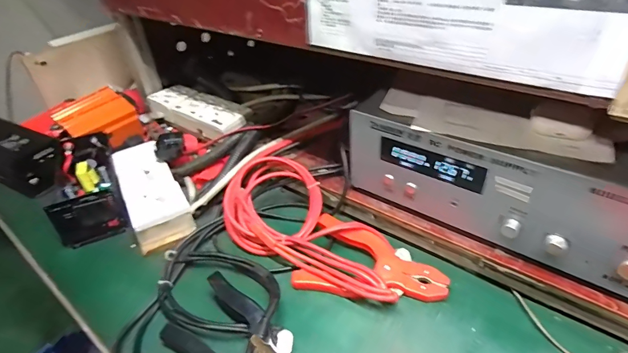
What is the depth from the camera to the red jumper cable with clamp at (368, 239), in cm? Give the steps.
Edge pixels: (252, 160), (437, 301)
Real size across the view: about 35.1 cm
Size in the image = sqrt((437 - 252)^2 + (301 - 160)^2) = 233 px
Focal length: about 370 px
Distance = focal length * real size / size in the image = 370 * 35.1 / 233 = 55.7 cm
